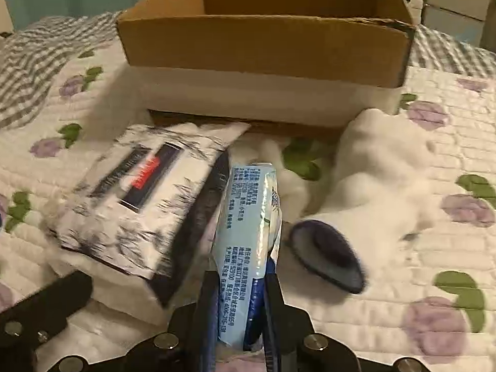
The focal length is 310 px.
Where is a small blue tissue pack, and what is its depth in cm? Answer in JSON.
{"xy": [250, 245], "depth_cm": 11.0}
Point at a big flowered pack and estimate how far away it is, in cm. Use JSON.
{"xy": [144, 205], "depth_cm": 14.6}
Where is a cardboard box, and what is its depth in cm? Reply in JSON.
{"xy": [265, 33], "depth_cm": 17.1}
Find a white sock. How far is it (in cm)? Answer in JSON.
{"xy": [370, 175], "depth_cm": 17.2}
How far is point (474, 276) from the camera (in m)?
0.154
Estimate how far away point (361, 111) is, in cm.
20.2
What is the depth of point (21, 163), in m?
0.261
